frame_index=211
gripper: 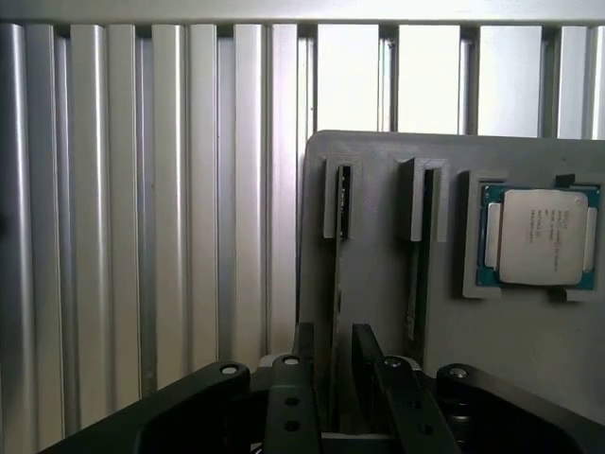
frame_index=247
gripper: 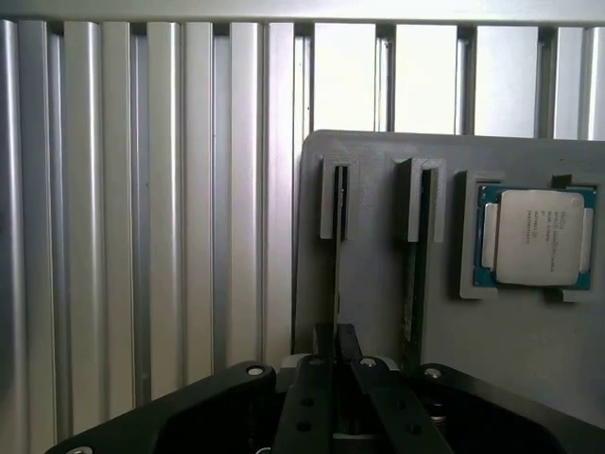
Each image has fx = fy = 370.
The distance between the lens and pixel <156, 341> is 19 cm.
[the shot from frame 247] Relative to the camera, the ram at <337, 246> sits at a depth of 16 cm.
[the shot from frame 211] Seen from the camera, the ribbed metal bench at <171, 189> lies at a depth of 19 cm.
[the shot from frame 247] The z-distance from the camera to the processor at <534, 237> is 16 cm.
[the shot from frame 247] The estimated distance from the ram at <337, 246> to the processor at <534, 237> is 9 cm.
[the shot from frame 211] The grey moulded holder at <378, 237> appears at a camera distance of 18 cm.
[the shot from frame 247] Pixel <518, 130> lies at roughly 18 cm from the camera.
